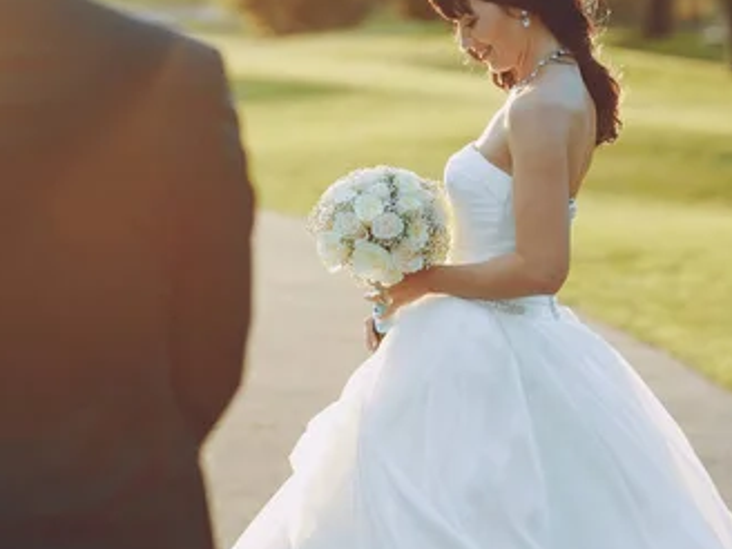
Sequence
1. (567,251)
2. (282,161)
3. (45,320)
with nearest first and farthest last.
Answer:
(45,320) → (567,251) → (282,161)

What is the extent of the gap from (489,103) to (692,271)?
22.5 m

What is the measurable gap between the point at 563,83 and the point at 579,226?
49.7 feet

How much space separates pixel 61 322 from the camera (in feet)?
8.29

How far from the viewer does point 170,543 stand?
268cm

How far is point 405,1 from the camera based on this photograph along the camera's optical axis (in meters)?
78.3

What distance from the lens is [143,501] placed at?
2621 mm

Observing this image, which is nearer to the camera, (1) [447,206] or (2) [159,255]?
(2) [159,255]

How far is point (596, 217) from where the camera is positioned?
2162cm

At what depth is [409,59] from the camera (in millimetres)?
55893

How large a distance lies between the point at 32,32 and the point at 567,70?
8.98ft

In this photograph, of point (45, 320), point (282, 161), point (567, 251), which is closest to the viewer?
point (45, 320)

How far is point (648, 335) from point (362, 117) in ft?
80.7

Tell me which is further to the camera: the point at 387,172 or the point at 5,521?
the point at 387,172

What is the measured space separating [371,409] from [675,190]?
20913mm

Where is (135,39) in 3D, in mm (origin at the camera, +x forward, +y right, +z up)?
(2554, -326, 332)

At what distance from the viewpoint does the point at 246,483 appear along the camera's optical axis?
8.22 metres

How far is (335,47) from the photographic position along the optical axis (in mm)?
62180

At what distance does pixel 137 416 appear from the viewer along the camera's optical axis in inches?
102

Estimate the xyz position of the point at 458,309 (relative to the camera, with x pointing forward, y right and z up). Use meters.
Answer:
(5.22, 0.27, -0.10)

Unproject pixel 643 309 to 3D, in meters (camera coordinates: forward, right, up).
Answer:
(14.07, 2.17, -0.27)

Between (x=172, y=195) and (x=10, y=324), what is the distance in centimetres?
29
